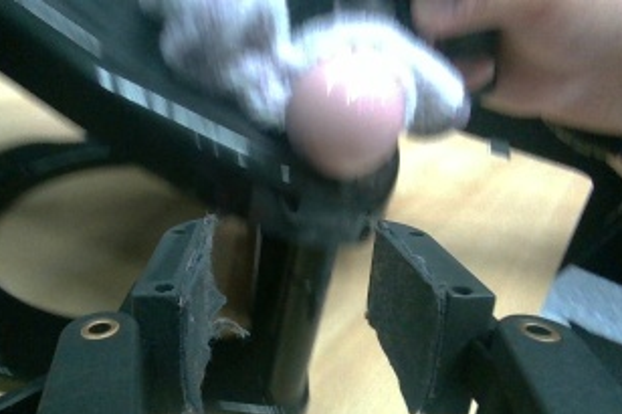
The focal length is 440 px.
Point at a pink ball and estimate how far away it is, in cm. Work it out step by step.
Pixel: (346, 106)
Edge pixels: (346, 53), (346, 178)
Apparent span = 178 - 53 = 125 px
Real span ≈ 3.2 cm
Depth = focal length * real span / apparent span = 440 * 3.2 / 125 = 11.3 cm
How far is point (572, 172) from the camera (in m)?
0.48
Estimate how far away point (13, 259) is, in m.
0.25
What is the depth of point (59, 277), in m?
0.24
